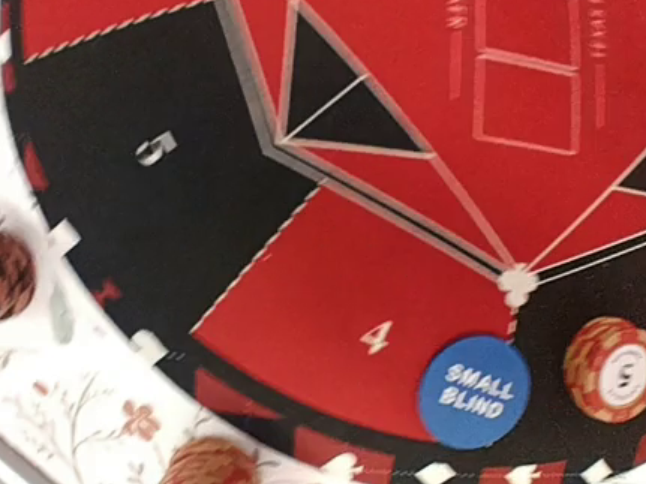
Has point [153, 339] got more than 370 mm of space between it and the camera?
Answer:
no
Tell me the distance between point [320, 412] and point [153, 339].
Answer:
roughly 74 mm
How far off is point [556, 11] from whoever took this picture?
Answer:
roughly 194 mm
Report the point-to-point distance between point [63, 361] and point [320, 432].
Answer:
roughly 114 mm
